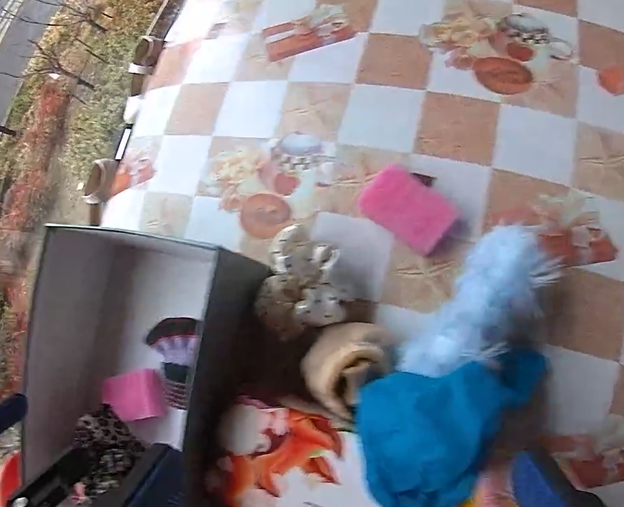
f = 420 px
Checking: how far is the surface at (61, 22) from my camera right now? about 282.7 centimeters
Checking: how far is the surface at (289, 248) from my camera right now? about 30.3 centimeters
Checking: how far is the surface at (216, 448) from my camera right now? about 27.6 centimeters
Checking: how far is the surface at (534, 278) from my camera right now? about 23.6 centimeters
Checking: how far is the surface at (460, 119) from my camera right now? about 32.8 centimeters
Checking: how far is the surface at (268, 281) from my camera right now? about 32.0 centimeters
